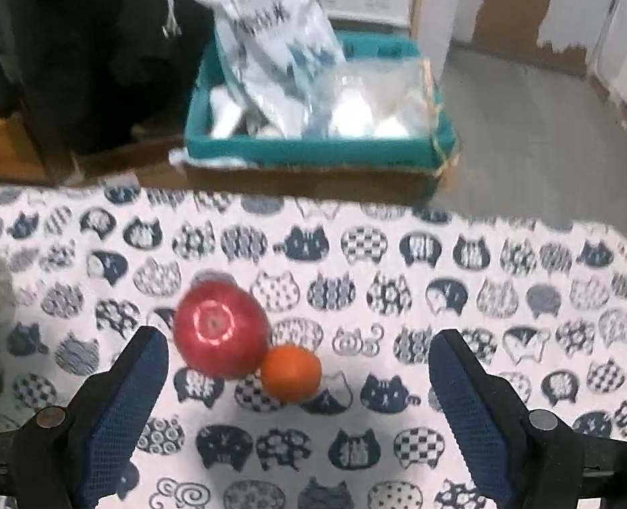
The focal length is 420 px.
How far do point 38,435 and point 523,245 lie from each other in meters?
0.401

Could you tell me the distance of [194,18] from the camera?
20.67 inches

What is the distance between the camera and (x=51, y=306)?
11.71 inches

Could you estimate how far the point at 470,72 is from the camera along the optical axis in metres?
1.326

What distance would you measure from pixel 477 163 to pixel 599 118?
71.7cm

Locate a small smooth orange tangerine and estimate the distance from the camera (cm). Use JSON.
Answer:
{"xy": [292, 372], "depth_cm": 27.7}

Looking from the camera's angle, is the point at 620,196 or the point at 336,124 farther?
the point at 620,196

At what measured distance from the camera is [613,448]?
0.067m

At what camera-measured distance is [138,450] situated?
0.261m

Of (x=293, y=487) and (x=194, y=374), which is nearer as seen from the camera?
(x=293, y=487)

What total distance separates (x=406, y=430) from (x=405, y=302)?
110 mm

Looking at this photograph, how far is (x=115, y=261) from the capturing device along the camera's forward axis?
1.127 ft

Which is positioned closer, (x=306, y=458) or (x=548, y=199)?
(x=306, y=458)

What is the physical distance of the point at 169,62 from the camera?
21.82 inches

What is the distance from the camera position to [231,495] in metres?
0.253

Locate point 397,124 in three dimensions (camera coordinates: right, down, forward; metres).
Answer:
(0.110, -0.169, 0.515)

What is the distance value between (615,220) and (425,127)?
839mm

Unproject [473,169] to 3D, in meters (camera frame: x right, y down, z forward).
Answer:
(0.425, -0.221, 1.024)
